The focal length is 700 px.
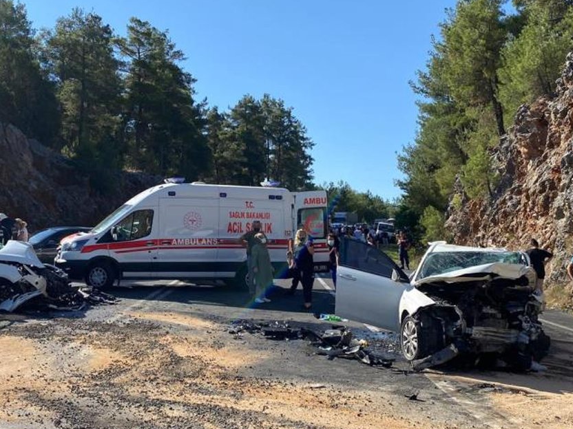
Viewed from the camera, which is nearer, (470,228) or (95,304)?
(95,304)

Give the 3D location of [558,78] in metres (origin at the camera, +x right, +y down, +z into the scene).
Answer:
(9.43, -4.76, 25.19)

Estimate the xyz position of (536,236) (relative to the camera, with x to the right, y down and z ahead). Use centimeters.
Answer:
(786, 71, 2273)

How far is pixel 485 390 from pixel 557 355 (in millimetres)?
2878

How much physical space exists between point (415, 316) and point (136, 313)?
5749mm

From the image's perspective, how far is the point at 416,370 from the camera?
8.35 m

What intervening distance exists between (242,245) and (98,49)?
37031 mm

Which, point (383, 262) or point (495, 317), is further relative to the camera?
point (383, 262)

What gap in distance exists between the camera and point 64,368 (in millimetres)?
7694

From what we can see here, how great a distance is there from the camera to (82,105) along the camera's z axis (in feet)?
160

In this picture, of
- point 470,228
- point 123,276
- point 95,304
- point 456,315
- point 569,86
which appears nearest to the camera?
point 456,315

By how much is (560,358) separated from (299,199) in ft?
42.7

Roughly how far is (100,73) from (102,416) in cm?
4666

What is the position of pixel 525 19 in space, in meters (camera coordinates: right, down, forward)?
(10.50, -8.60, 31.75)

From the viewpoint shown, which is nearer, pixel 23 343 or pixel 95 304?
pixel 23 343

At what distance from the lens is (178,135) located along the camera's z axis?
172ft

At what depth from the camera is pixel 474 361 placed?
9081mm

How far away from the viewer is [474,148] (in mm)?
31999

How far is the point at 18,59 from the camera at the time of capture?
1591 inches

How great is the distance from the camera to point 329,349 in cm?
932

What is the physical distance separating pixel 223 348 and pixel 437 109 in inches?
1158

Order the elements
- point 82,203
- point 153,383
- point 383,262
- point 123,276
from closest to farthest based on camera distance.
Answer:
point 153,383 → point 383,262 → point 123,276 → point 82,203

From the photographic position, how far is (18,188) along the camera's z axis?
3790cm
